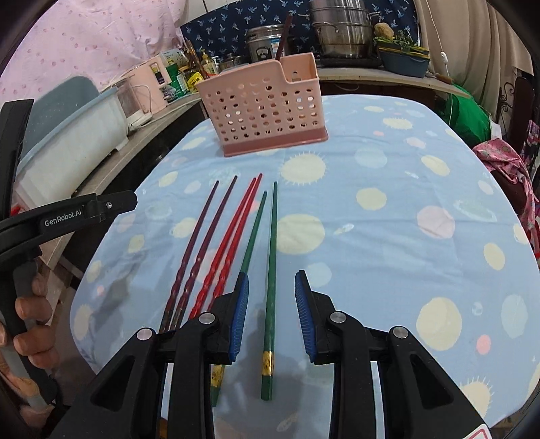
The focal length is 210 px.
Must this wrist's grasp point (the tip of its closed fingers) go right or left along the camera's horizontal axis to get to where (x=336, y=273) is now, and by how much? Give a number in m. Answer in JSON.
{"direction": "right", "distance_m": 0.055}

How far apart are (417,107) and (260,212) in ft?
1.638

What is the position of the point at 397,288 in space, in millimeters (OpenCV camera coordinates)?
(105, 52, 146)

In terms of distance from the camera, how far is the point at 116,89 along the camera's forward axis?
361 mm

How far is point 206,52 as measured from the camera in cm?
98.1

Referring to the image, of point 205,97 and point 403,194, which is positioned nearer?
point 403,194

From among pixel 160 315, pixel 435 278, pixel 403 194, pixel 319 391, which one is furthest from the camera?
pixel 403 194

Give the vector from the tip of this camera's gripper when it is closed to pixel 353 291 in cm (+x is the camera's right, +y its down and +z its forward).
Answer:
(6.7, 1.6, 2.9)

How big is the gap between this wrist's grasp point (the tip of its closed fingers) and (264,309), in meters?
0.050

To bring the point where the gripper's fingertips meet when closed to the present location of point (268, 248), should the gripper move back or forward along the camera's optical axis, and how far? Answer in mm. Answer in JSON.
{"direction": "forward", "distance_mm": 78}

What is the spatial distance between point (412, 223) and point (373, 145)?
15.7 centimetres

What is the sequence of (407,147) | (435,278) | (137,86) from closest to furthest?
(435,278)
(407,147)
(137,86)

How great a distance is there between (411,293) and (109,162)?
633 millimetres

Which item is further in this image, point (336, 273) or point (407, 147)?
point (407, 147)

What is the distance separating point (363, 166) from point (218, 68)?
1.199 meters

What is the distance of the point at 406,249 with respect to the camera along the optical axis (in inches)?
6.50

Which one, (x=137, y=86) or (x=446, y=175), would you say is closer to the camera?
(x=446, y=175)

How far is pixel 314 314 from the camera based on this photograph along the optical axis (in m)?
0.081

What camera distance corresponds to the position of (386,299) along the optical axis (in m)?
0.145

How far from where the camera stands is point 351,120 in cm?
34.9

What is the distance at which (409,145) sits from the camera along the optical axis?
0.262 m

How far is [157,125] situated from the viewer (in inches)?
18.96

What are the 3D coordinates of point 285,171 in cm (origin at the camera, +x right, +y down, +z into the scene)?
(1.9, -7.6, 28.2)

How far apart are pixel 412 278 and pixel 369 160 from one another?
17.6cm

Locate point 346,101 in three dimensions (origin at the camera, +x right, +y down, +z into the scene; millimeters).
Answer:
(190, -317, 434)

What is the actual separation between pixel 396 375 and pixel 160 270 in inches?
9.73

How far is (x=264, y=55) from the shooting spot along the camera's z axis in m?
0.750
